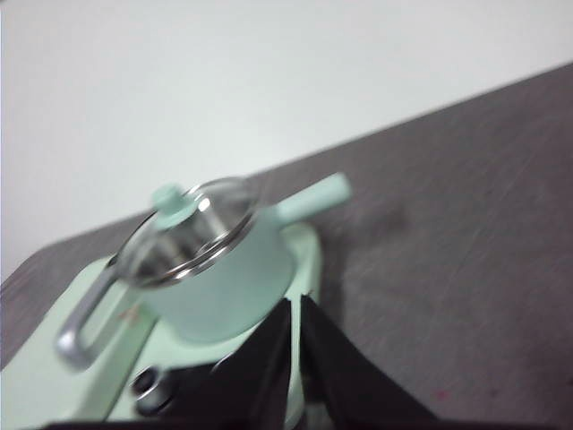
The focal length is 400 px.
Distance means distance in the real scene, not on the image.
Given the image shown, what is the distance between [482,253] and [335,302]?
0.16 metres

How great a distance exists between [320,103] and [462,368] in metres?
0.54

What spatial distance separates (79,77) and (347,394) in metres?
0.90

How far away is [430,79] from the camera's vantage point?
2.259ft

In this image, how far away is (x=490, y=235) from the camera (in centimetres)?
42.1

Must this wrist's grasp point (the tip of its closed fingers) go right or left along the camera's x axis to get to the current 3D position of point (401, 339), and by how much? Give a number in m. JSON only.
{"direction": "right", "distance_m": 0.097}

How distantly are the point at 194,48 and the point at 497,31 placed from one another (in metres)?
0.51

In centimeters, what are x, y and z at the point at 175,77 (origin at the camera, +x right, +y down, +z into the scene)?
(-22.2, -25.8, 76.5)

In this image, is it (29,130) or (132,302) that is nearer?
(132,302)

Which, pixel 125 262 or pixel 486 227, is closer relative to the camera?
pixel 125 262

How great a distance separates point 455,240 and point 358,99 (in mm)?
378

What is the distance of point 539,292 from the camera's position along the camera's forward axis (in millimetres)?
345

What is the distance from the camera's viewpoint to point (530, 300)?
0.34m

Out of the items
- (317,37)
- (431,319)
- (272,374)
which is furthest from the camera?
(317,37)

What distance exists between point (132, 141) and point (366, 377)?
34.50 inches

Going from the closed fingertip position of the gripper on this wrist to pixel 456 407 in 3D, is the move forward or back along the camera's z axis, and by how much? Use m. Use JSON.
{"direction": "forward", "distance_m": 0.177}

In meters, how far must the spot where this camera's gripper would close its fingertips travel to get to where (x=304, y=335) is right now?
0.02

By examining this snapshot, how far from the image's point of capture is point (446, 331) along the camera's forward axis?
1.163 feet

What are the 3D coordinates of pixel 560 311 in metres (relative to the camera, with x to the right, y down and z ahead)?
(0.213, 0.078, 0.324)

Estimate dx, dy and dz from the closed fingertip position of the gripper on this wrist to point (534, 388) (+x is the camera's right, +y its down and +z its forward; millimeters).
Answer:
(170, 95, 165)

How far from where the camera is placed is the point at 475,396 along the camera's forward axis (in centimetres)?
30.0

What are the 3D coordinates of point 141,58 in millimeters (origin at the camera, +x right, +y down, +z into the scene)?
(-283, -290, 758)

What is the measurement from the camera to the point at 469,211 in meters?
0.46

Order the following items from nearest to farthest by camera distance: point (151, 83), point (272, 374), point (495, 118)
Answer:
1. point (272, 374)
2. point (495, 118)
3. point (151, 83)

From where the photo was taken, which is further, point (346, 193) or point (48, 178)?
point (48, 178)

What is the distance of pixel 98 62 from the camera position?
77.5cm

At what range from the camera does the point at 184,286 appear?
345 mm
